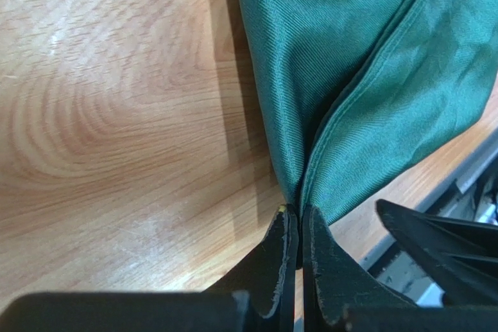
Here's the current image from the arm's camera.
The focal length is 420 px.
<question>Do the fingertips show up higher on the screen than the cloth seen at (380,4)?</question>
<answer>No.</answer>
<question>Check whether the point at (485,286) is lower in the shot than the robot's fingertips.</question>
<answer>Yes.</answer>
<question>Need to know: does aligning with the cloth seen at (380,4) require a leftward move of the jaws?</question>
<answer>No.</answer>
